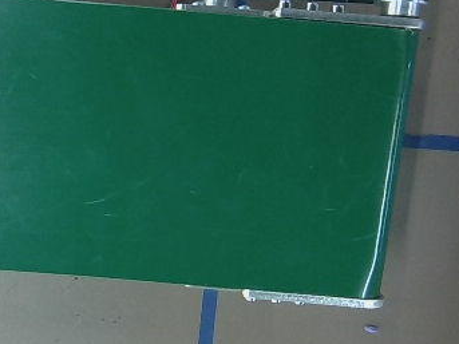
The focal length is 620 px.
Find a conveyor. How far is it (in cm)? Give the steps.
Position in the image: (52, 149)
Edges: (60, 273), (73, 2)
Apparent size = √((73 − 60)² + (273 − 2)²) = 271 px
Physical size ≈ 15.0 cm
Distance from the camera = focal length × physical size / apparent size = 620 × 15.0 / 271 = 34.3 cm
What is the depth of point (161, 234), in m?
0.35
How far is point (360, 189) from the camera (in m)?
0.35
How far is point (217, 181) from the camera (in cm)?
34.6
